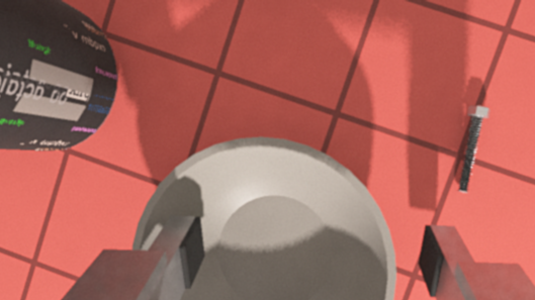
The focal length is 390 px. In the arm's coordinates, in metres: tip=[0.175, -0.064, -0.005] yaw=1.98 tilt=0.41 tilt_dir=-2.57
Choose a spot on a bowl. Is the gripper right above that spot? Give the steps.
Bowl: at (277, 247)
Spot straight below the gripper: (315, 233)
Error right in the picture ≈ -0.016 m
Error up in the picture ≈ -0.007 m
Picture right, in the arm's axes = (cos(yaw), sin(yaw)) = (cos(1.98), sin(1.98)) = (-0.398, 0.917)
Picture up, in the arm's axes = (-sin(yaw), cos(yaw)) = (-0.917, -0.398)
Move = error right × picture right + error up × picture up = -0.016 × (-0.398, 0.917) + (-0.007) × (-0.917, -0.398) = (0.013, -0.012) m
New position = tip + move = (0.175, -0.064) + (0.013, -0.012) = (0.188, -0.076) m
Length of the move = √(0.013² + (-0.012)²) = 0.018 m
Lined up (within 0.02 m)? 0.018 < 0.02, so yes
